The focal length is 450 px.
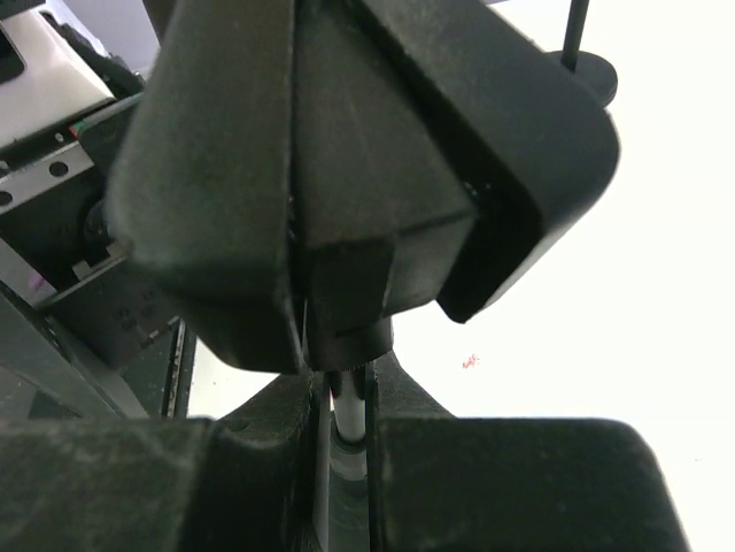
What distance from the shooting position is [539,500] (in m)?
0.030

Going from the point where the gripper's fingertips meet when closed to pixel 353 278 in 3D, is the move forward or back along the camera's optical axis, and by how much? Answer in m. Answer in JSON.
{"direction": "back", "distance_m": 0.098}

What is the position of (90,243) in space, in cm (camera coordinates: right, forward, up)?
(-11.8, 18.9, 1.5)

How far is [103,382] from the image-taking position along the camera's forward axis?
165mm

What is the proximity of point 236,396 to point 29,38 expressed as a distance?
281 mm

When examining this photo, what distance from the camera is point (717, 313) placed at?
13.13 inches

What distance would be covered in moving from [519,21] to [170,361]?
1.975 ft

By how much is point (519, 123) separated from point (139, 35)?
0.808 m

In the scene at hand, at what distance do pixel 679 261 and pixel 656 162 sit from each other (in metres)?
0.117

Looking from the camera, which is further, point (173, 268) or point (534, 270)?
point (534, 270)

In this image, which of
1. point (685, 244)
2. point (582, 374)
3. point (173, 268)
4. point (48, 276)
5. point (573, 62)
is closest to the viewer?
point (173, 268)

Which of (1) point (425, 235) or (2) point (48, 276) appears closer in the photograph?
(1) point (425, 235)

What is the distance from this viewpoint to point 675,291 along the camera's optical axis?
0.350m

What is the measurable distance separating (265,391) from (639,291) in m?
0.352

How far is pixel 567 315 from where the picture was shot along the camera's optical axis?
1.163 ft

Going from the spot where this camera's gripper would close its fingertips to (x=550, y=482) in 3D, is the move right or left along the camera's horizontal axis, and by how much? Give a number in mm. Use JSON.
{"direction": "right", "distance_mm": 19}

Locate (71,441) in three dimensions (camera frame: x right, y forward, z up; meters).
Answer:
(-0.022, 0.033, -0.012)

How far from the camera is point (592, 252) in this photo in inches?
15.07

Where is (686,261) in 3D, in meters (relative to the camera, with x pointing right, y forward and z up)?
(0.256, 0.362, 0.014)

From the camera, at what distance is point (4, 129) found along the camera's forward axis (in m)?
0.152

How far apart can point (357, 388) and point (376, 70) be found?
2.75 inches

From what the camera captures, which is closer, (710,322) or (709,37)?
(710,322)

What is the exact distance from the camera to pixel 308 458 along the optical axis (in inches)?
2.77

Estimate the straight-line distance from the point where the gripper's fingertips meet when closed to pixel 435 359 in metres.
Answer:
0.216

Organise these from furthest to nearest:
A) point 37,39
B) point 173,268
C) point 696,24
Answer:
point 696,24
point 37,39
point 173,268

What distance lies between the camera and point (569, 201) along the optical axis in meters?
0.046

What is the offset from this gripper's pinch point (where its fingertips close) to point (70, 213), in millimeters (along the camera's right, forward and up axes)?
(-115, 31, 46)
